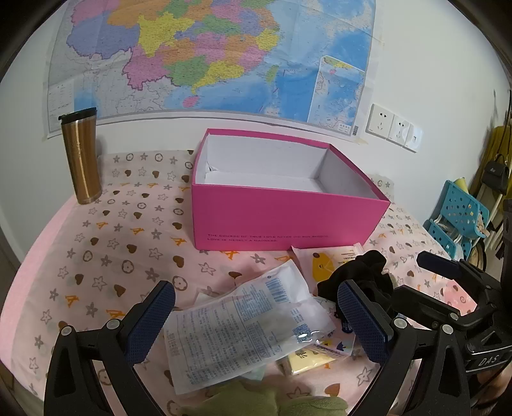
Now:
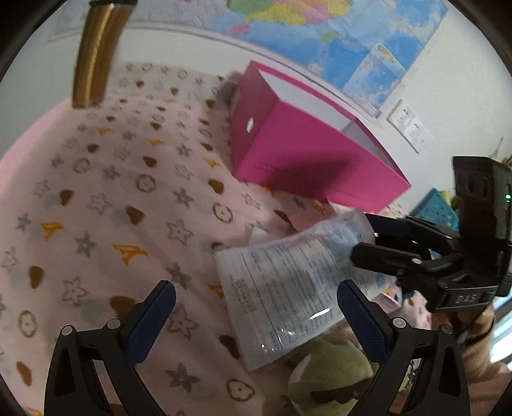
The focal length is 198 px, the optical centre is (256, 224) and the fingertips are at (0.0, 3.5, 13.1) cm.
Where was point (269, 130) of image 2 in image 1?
[199, 210]
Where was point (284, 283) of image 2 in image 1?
[198, 337]
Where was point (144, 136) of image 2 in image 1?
[129, 226]
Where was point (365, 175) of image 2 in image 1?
[326, 215]
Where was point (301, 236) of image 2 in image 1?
[224, 298]
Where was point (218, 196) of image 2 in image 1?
[179, 269]
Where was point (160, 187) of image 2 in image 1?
[137, 268]
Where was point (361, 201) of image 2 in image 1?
[335, 238]
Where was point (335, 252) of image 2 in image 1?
[244, 311]
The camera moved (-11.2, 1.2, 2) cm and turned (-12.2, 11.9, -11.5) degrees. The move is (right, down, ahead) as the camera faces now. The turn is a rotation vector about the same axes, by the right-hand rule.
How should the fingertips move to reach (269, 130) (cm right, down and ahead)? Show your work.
Same point in image 1: (199, 210)
Lens distortion: small
Corrected for the turn = (199, 210) rotated by (12.2, -11.9, 11.5) degrees = (156, 146)
Shift in x = 156 − 269 = -113 px
Pixels from centre = 156 − 256 = -100 px
Depth = (focal length × move right − pixels from centre × move ahead) ÷ shift = (198 × (-11.2) − (-100) × 2) ÷ (-113) = (-2217.6 − (-200)) ÷ (-113) = -2017.6 ÷ (-113) = 17.9 cm
Right of the camera ≈ 1.3 cm
Down from the camera ≈ -9.2 cm
From the fingertips = (right, down, depth) − fingertips = (1.3, -9.2, 17.9) − (0.0, 3.5, 13.1) = (1.3, -12.7, 4.8) cm
If I closed now, would that point be between the fingertips? no
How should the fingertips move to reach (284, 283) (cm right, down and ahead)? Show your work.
Same point in image 1: (198, 337)
Lens distortion: too large to triangulate
Depth ≈ 12.3 cm
Right of the camera = (x − centre x) × depth ÷ focal length = (284 − 256) × 12.3 ÷ 198 = 1.7 cm
Down from the camera = (y − centre y) × depth ÷ focal length = (283 − 224) × 12.3 ÷ 198 = 3.7 cm
From the fingertips = (right, down, depth) − fingertips = (1.7, 3.7, 12.3) − (0.0, 3.5, 13.1) = (1.7, 0.2, -0.8) cm
If I closed now, would that point be between the fingertips? yes
